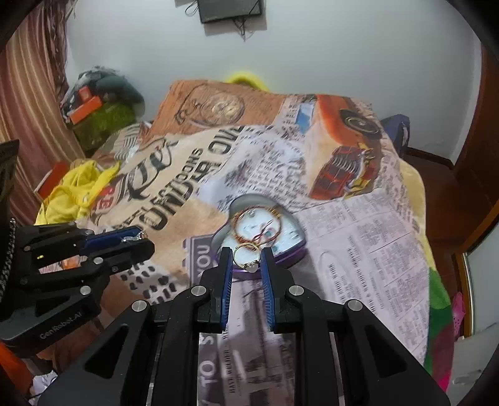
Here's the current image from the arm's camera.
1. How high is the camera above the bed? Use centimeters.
18.7 cm.
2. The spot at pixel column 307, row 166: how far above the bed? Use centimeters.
1.6 cm.
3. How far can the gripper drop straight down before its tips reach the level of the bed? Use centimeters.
7.0 cm.
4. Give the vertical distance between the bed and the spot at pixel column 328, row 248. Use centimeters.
0.0 cm.
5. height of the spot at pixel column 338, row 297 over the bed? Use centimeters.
0.0 cm.
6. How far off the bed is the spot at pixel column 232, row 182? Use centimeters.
1.6 cm.
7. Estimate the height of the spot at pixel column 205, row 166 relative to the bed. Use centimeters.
1.8 cm.
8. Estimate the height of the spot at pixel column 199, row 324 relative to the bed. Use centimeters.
11.0 cm.
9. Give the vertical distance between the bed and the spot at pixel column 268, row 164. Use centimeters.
1.9 cm.
